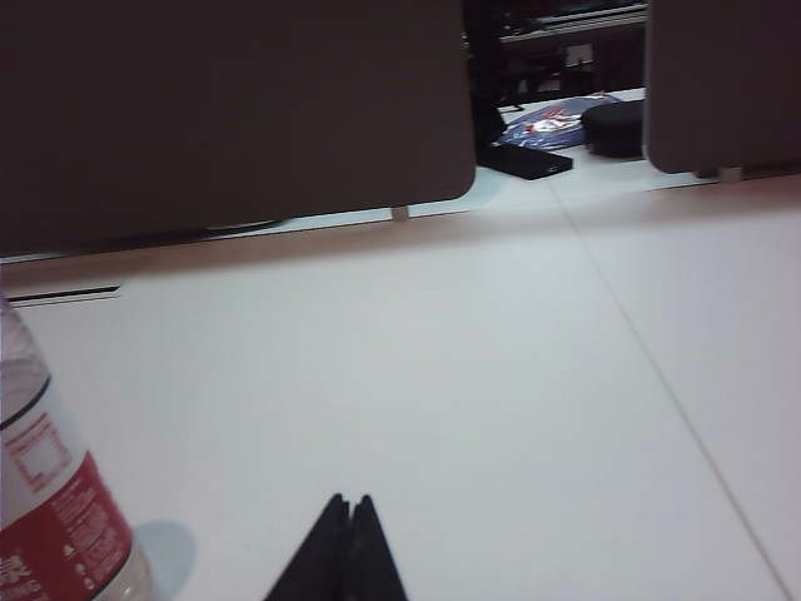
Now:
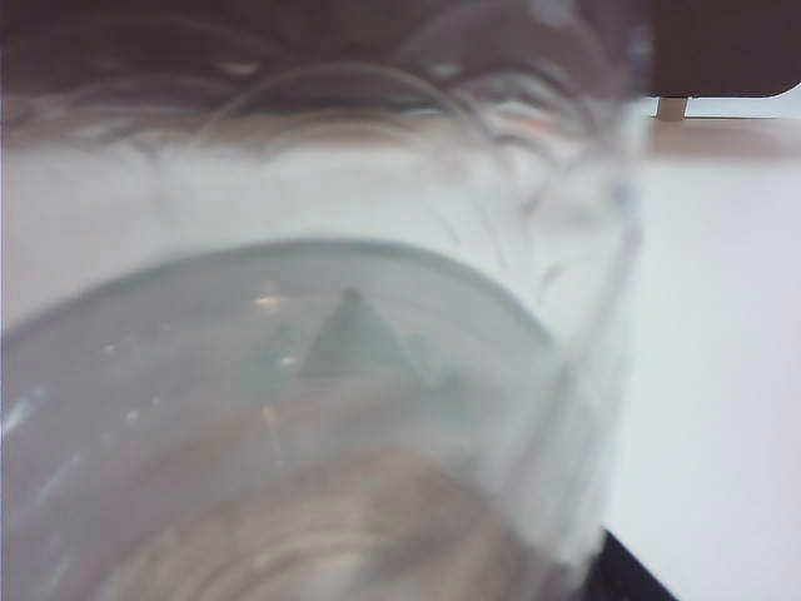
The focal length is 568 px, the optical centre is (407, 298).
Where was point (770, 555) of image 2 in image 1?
[310, 459]
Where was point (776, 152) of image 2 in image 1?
[454, 232]
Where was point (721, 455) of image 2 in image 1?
[313, 419]
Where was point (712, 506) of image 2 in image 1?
[295, 443]
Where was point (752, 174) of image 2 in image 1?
[430, 251]
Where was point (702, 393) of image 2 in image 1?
[321, 391]
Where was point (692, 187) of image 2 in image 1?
[388, 266]
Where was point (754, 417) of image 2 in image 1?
[340, 398]
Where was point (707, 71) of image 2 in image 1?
[409, 185]
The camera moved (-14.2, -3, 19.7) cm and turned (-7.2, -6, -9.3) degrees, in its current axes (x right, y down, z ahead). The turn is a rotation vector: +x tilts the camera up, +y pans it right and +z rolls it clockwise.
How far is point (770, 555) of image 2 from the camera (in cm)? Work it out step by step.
Same point in image 1: (310, 459)
Lens distortion: small
With the camera's turn undone = (310, 459) rotated by (7.2, 6, 9.3) degrees = (354, 371)
Shift in x = 354 - 770 = -416 px
Pixels from centre = 354 - 407 = -53 px
Depth = (focal length * move right - pixels from centre * move ahead) / shift = (568 * (-14.2) - (-53) * 19.7) / (-416) = (-8065.6 - (-1044.1)) / (-416) = -7021.5 / (-416) = 16.9 cm
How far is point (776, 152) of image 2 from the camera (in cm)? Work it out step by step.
Same point in image 1: (454, 232)
Lens distortion: small
With the camera's turn undone = (454, 232) rotated by (7.2, 6, 9.3) degrees = (533, 171)
Shift in x = 533 - 776 = -243 px
Pixels from centre = 533 - 407 = 126 px
Depth = (focal length * move right - pixels from centre * move ahead) / shift = (568 * (-14.2) - 126 * 19.7) / (-243) = (-8065.6 - 2482.2) / (-243) = -10547.8 / (-243) = 43.4 cm
